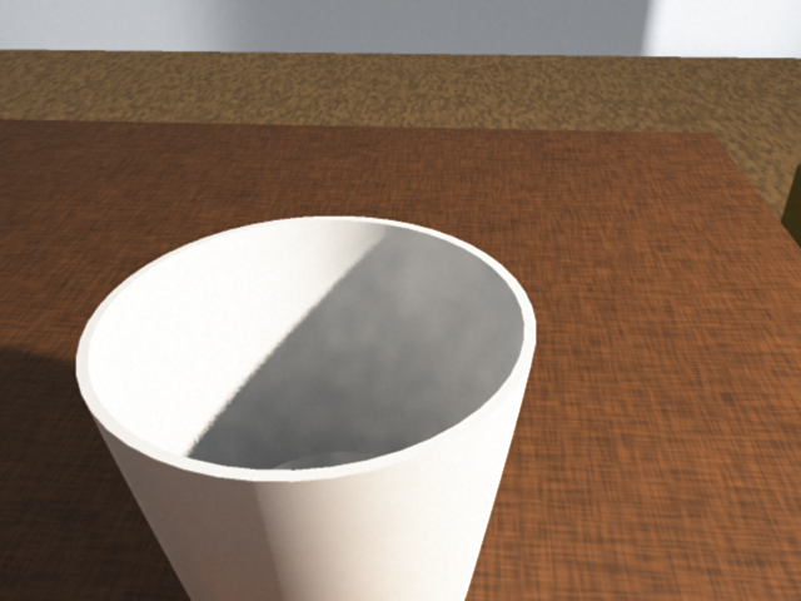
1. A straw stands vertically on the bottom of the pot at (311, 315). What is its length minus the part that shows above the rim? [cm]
14.7 cm
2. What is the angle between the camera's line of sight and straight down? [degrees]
57 deg
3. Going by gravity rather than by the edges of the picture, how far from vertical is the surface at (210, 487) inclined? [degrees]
6 deg
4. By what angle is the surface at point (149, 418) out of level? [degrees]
83 deg
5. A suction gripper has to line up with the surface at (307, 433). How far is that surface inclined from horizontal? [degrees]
82 deg
